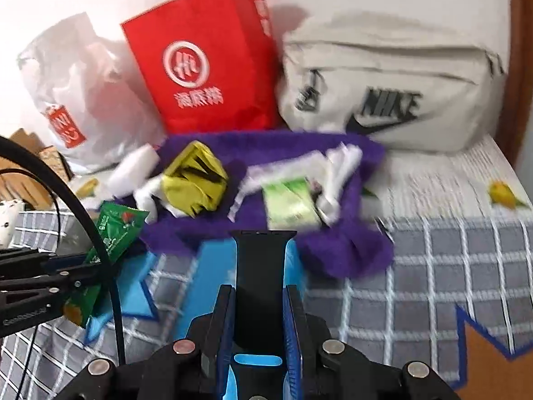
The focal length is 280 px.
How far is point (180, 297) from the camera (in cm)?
28.8
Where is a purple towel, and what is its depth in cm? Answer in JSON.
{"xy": [344, 240], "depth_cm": 24.7}
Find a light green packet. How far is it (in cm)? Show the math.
Pixel: (290, 204)
Edge pixels: (265, 211), (314, 202)
Apparent size = √((314 − 265)² + (211 − 202)²) = 50 px
Real size ≈ 5.5 cm
Distance = focal length × real size / apparent size = 280 × 5.5 / 50 = 30.8 cm
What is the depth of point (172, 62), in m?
0.402
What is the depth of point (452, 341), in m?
0.188
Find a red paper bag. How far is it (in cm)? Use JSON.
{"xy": [208, 58], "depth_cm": 38.2}
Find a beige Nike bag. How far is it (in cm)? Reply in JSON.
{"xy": [390, 86], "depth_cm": 32.0}
